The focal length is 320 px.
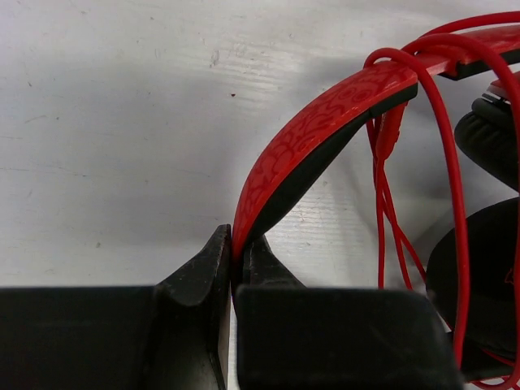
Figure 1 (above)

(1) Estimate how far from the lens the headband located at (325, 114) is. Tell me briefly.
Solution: The camera is 9.7 centimetres from the headband located at (325, 114).
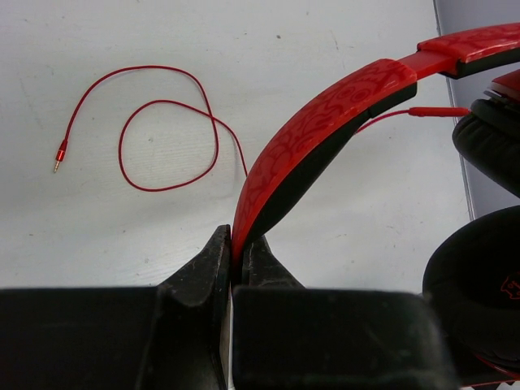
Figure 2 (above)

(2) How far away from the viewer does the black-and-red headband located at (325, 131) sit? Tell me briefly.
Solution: Maybe 9.3 centimetres.
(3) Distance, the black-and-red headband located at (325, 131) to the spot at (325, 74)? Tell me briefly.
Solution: The distance is about 47.3 centimetres.
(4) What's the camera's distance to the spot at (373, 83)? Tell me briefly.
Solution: 9.3 centimetres, roughly.
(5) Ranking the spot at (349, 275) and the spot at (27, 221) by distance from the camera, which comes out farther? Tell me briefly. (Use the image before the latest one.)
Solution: Looks like the spot at (349, 275).
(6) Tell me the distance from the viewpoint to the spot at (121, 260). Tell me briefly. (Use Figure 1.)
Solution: The camera is 18.3 centimetres from the spot at (121, 260).
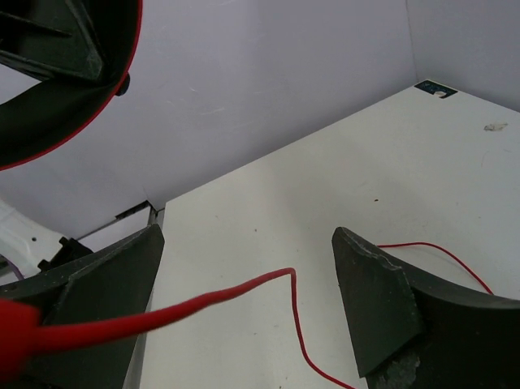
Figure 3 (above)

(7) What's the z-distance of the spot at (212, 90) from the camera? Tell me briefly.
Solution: It's roughly 70.9 centimetres from the lens.
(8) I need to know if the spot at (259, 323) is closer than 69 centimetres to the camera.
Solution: yes
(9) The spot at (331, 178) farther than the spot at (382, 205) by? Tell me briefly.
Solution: Roughly 10.7 centimetres.
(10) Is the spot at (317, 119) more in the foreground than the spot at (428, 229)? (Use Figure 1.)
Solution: yes
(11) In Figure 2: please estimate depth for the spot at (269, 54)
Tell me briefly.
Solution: The camera is 47.6 centimetres from the spot at (269, 54).
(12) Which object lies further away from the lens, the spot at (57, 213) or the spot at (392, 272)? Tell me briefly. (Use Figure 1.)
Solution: The spot at (392, 272), I'd say.
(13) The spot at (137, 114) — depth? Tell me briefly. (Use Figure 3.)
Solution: 70.8 centimetres, roughly.
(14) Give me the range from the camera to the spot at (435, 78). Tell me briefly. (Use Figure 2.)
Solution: 63.8 centimetres from the camera.
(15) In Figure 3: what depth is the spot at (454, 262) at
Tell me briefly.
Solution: I'd say 37.7 centimetres.
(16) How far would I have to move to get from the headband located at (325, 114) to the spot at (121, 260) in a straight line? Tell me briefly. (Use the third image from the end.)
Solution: ~14.4 centimetres
